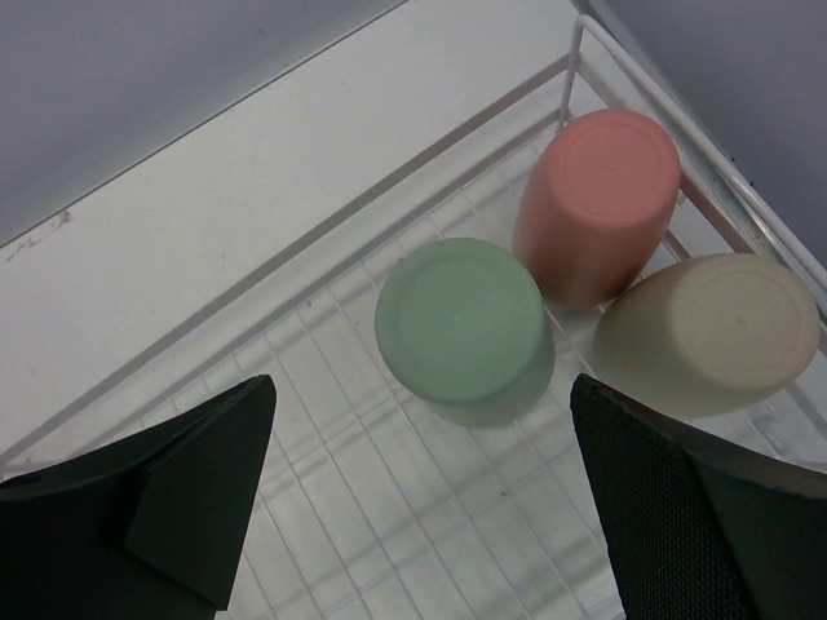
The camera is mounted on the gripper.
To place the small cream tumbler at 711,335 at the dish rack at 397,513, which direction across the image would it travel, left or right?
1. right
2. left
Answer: 2
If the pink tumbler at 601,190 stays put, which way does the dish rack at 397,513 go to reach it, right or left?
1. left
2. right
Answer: 2
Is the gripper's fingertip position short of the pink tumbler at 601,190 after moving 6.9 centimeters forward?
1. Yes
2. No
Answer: 1
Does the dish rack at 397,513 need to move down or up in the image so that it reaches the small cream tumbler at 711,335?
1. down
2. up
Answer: 2
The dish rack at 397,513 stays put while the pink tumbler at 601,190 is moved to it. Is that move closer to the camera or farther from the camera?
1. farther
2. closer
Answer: 1
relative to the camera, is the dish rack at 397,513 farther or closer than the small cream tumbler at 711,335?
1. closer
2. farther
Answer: 2
